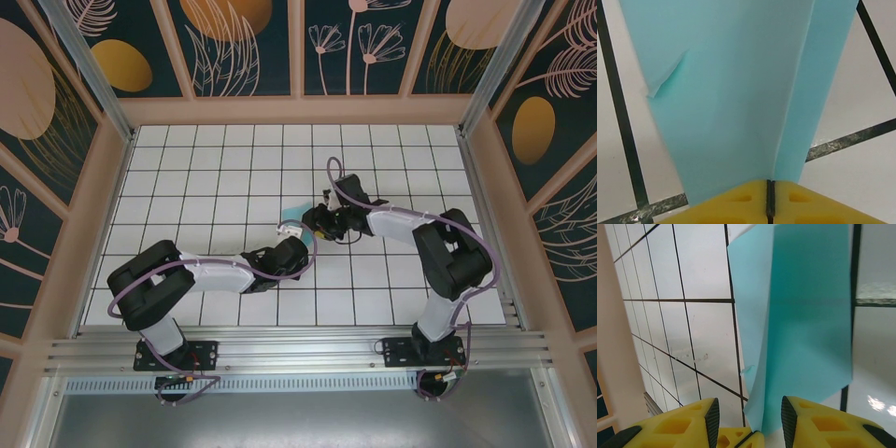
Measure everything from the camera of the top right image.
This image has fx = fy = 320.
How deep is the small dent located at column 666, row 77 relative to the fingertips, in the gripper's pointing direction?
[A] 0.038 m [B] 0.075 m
A

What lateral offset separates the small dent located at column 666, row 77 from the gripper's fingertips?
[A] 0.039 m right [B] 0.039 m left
B

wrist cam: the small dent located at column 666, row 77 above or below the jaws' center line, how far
0.020 m up

